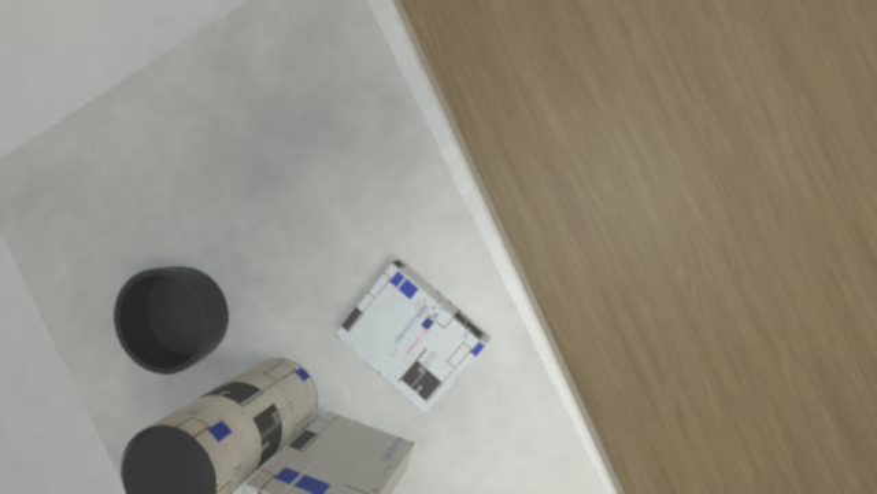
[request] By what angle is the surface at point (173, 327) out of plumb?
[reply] 90 deg
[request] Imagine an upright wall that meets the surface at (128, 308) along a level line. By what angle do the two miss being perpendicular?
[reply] 88 deg
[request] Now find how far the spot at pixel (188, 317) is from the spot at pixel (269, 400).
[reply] 10.8 cm
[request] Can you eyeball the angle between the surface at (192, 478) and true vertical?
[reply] 90 deg
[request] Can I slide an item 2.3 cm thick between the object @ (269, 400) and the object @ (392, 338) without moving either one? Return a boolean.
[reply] True
